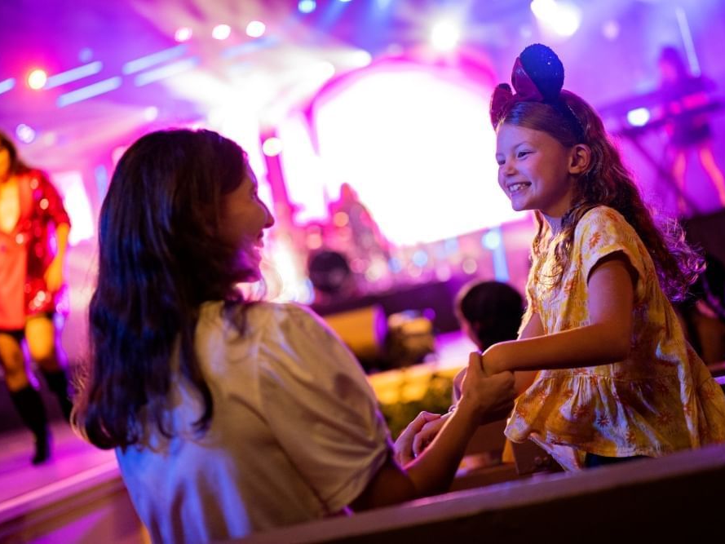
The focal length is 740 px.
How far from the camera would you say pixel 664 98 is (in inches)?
271

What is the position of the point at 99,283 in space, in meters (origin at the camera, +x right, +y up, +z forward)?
(-0.39, -0.02, 1.11)

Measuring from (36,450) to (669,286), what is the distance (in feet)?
10.9

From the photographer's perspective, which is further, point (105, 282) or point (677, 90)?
point (677, 90)

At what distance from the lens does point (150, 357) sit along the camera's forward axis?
1006mm

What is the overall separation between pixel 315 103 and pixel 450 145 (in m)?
2.03

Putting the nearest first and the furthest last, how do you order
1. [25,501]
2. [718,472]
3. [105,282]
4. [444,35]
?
1. [718,472]
2. [105,282]
3. [25,501]
4. [444,35]

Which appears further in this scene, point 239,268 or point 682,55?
point 682,55

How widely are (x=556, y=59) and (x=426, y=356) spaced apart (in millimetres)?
4665

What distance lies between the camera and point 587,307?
131cm

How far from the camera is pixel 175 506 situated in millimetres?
1013

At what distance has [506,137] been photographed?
4.77ft

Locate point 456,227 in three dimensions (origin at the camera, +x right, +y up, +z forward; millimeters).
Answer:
(1084, 509, 8527)

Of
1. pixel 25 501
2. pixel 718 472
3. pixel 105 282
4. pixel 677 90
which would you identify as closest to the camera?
pixel 718 472

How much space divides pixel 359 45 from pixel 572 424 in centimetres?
805

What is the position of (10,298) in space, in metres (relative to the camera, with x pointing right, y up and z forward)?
(-1.70, -0.13, 3.57)

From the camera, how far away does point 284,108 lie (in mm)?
9551

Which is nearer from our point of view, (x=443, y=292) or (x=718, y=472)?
(x=718, y=472)

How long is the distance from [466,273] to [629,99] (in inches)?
91.7

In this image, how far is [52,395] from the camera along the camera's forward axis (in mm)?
6252

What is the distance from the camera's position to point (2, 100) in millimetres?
7060

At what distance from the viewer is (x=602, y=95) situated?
791 centimetres

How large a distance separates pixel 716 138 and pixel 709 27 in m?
1.10
